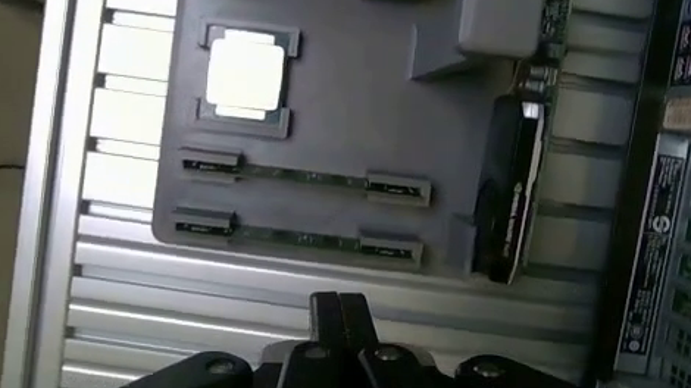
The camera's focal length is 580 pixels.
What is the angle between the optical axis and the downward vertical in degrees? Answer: 8
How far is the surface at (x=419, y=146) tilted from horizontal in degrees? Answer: 0
